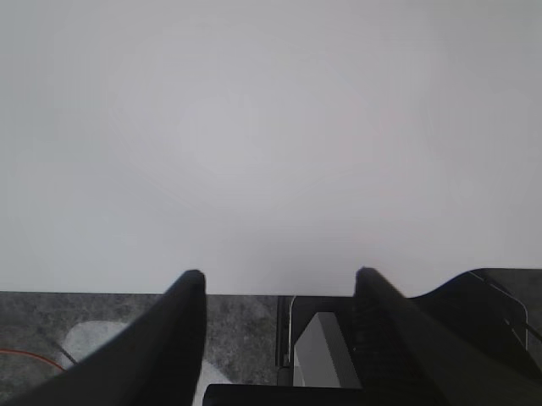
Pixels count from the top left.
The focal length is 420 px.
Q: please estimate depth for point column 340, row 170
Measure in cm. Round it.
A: Approx. 32 cm
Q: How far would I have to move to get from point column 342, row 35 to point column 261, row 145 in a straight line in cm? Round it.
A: Approx. 11 cm
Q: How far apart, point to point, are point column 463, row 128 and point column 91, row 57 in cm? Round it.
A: Approx. 29 cm
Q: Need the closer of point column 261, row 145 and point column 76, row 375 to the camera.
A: Point column 76, row 375
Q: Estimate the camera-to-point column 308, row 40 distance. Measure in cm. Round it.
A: Approx. 33 cm
